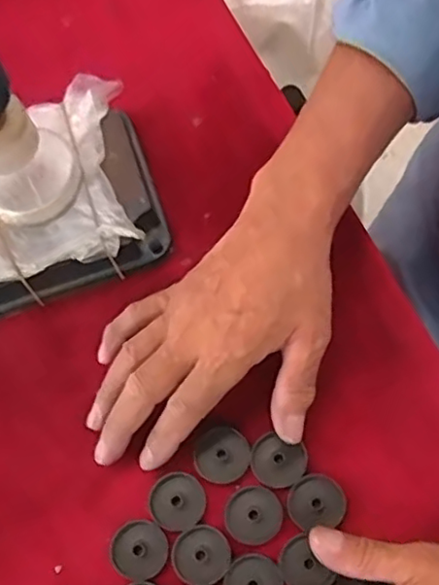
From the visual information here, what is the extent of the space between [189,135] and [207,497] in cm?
24.4

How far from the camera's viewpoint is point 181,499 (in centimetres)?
34.5

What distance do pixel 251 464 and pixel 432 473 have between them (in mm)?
110

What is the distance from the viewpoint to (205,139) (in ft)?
1.447

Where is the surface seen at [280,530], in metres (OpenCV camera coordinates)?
(0.035, 0.137, 0.332)

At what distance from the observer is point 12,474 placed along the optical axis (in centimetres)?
36.3

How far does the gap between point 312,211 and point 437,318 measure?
7.56 inches

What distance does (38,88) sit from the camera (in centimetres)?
47.2

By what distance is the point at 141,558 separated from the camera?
33.4 centimetres

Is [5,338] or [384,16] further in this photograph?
[5,338]

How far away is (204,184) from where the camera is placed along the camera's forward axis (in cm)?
42.8

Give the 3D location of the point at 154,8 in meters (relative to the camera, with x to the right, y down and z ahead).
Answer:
(-0.045, -0.202, 0.495)

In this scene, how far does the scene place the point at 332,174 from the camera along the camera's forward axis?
351 mm

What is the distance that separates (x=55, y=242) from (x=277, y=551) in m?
0.224

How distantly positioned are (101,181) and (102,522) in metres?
0.205

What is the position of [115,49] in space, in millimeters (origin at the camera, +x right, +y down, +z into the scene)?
(-72, -169, 482)

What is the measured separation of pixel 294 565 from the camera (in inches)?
12.74

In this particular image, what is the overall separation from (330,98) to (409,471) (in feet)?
0.724

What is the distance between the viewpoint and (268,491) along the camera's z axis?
34.2 cm
